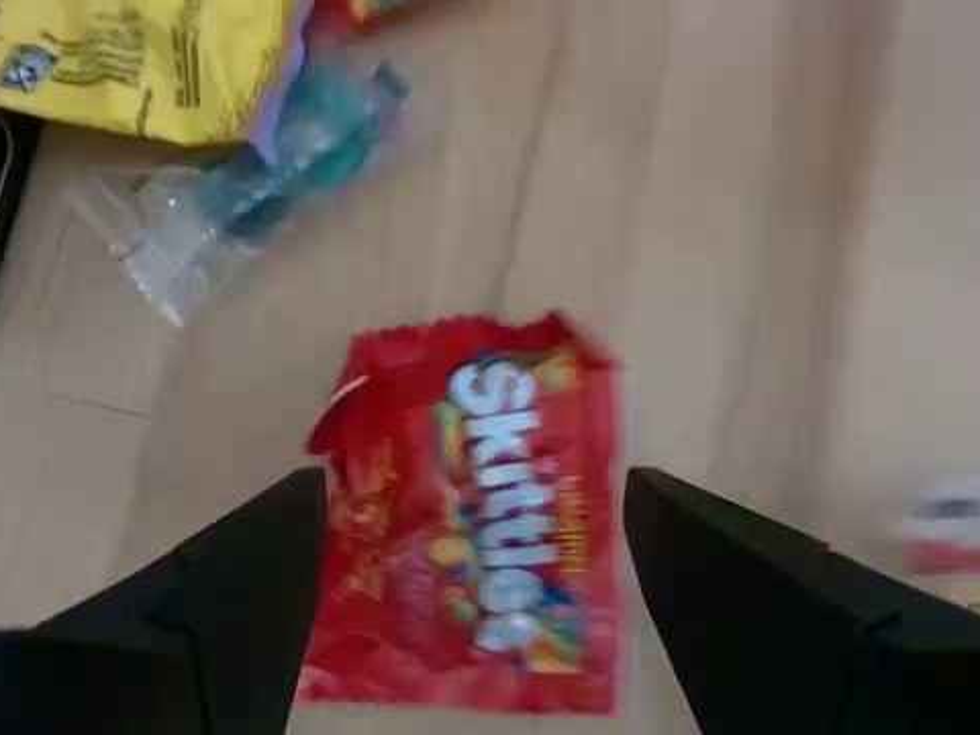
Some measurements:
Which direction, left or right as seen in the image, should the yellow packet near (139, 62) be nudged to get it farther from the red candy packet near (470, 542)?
left
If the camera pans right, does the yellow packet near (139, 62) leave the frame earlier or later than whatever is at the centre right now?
earlier
